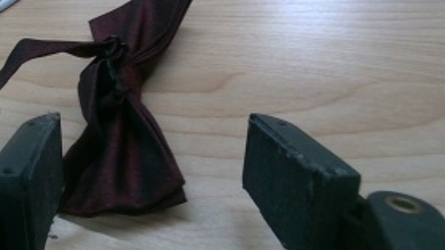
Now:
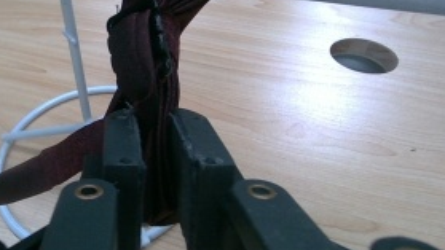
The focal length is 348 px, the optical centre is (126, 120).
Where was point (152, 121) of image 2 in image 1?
moved
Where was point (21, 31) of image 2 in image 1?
out of view
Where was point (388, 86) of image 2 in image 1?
out of view
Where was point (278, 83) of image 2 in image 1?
out of view
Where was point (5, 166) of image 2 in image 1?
out of view
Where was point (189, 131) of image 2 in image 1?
on the gripper
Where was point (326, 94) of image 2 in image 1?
out of view
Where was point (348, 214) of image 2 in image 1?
out of view
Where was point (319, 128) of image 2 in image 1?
out of view
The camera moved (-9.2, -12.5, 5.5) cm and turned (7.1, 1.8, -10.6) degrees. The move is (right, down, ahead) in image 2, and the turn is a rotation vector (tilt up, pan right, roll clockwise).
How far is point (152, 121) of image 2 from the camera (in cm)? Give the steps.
Same point in image 1: it moved, so can't triangulate
Estimated depth ≈ 10.2 cm
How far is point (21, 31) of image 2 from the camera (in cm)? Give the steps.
Same point in image 1: out of view, so can't triangulate
Estimated depth ≈ 34.8 cm
